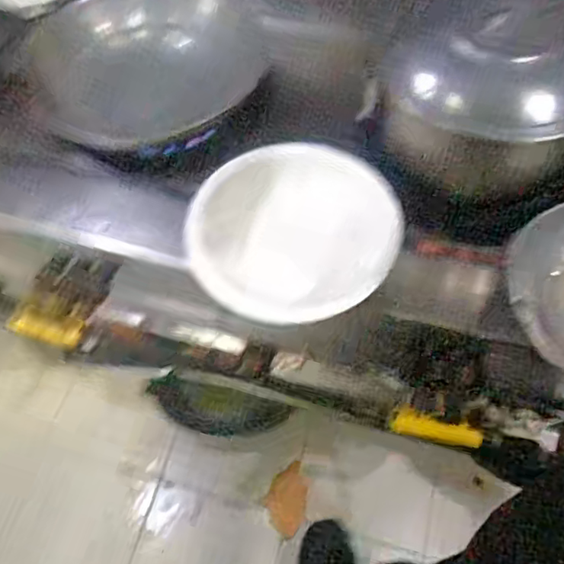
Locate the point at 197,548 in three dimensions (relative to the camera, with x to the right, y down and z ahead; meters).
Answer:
(-0.180, 0.563, 1.327)

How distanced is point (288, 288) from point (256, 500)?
0.842 meters

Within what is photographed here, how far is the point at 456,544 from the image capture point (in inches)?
49.83

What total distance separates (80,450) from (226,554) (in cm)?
44.7

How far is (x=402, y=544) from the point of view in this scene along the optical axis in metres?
1.287

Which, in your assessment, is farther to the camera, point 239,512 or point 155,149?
point 239,512

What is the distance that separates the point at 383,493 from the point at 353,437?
0.132m

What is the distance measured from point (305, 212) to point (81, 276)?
0.328 m

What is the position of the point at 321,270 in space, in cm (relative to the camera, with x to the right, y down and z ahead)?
(4.7, -1.7, 68.4)

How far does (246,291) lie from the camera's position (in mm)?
656

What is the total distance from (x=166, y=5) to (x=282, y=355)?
0.578 m

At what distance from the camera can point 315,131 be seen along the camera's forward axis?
2.628 feet

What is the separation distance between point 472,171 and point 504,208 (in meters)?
0.071

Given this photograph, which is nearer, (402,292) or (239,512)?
(402,292)

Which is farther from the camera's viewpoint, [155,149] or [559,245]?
[155,149]

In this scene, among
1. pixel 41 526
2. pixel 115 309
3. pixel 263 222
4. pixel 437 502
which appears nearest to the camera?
pixel 263 222

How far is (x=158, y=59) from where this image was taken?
36.74 inches

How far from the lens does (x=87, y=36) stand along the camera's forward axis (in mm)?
889

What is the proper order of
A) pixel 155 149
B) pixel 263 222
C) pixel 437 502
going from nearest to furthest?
pixel 263 222 < pixel 155 149 < pixel 437 502

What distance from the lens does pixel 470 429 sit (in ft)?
2.303

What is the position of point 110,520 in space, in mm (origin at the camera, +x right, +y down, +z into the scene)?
(-377, 518, 1365)

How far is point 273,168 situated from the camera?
734 millimetres

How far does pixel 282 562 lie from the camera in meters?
1.311
